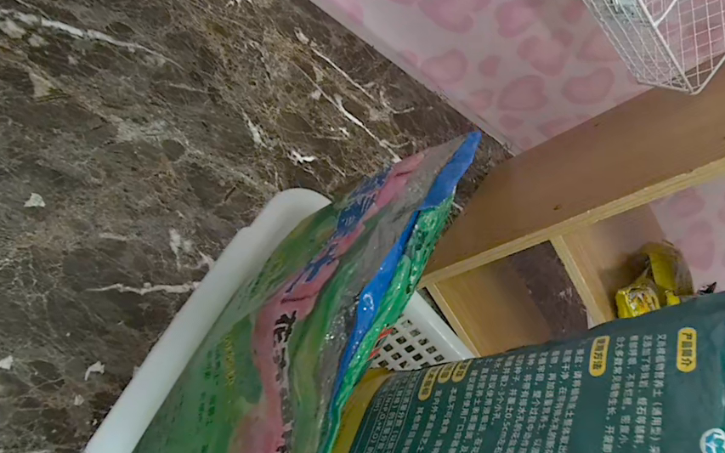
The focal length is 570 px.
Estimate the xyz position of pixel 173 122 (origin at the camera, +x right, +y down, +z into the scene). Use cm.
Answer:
(-13.5, -6.9, 47.5)

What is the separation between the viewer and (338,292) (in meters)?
0.222

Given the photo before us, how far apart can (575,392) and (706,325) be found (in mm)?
63

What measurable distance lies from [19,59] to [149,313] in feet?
0.545

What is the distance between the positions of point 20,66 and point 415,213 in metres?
0.298

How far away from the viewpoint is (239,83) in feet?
1.735

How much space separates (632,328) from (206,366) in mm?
203

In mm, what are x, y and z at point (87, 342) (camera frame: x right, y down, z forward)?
(-163, 70, 379)

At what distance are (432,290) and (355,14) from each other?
0.995 feet

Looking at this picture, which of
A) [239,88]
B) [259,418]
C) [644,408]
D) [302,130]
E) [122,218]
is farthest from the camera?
[302,130]

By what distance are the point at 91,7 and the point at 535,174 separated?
429 millimetres

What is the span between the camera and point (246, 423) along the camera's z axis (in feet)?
0.815

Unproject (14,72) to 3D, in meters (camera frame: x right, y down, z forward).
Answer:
(-0.208, -0.085, 0.412)

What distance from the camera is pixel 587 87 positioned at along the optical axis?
0.775 meters

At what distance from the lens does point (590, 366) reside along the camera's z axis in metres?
0.246

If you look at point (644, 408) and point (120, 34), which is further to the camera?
point (120, 34)

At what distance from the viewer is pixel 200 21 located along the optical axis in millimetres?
524

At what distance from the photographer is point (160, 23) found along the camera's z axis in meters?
0.498

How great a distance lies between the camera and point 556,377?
25.6 cm

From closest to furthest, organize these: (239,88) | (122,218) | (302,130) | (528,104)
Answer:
1. (122,218)
2. (239,88)
3. (302,130)
4. (528,104)

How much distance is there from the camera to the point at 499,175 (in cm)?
72.9

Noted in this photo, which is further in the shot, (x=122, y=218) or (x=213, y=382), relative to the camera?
(x=122, y=218)
